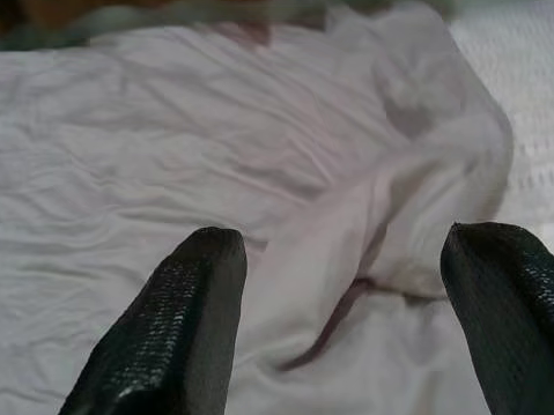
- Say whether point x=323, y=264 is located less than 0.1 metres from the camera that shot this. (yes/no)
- no
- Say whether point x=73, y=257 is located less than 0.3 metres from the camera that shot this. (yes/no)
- no
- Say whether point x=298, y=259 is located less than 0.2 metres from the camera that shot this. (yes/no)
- no
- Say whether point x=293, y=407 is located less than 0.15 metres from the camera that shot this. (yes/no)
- no
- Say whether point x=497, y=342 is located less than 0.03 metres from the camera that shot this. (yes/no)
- no
